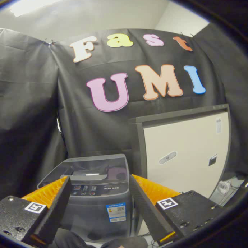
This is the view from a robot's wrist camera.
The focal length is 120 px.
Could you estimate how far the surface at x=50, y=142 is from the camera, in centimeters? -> 61.2cm
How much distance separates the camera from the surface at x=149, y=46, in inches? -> 27.2in
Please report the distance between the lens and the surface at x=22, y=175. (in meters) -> 0.348m
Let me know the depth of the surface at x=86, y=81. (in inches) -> 28.2in
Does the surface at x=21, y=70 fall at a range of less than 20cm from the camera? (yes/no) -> no
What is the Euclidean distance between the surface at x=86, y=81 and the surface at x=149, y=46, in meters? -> 0.574m
